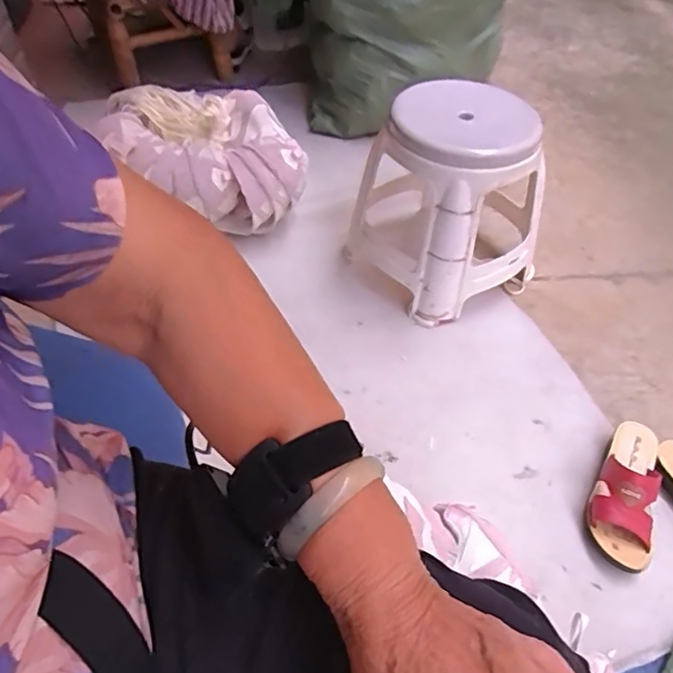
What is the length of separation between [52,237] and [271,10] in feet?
5.367

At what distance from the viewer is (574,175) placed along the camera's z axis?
139.0 centimetres

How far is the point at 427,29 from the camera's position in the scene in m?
1.243

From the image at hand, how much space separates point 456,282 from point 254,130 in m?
0.521

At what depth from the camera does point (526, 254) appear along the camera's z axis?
3.475 ft

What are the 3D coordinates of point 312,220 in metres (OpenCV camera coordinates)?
(-0.048, -0.245, 1.246)

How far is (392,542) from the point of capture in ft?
0.892

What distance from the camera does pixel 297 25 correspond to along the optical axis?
168.5 centimetres

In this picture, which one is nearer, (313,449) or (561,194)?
(313,449)

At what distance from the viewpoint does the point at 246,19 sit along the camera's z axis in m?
1.718

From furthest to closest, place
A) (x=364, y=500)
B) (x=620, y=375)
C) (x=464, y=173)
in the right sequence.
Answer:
1. (x=620, y=375)
2. (x=464, y=173)
3. (x=364, y=500)

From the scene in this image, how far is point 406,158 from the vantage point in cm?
90.8

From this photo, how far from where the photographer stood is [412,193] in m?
1.276

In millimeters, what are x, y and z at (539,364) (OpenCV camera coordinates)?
(350, 48, 970)

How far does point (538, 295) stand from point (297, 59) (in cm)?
101.7

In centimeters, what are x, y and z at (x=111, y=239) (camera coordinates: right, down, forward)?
(-9.5, -4.1, 25.2)

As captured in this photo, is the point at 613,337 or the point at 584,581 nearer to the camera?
the point at 584,581

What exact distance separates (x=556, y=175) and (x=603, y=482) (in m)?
0.868

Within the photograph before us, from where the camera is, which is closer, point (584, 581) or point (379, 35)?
point (584, 581)

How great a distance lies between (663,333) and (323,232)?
2.235ft

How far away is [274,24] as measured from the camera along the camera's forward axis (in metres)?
1.659

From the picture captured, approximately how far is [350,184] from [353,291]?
377 millimetres

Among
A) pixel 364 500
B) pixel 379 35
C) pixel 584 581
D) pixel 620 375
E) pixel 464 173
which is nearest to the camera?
pixel 364 500
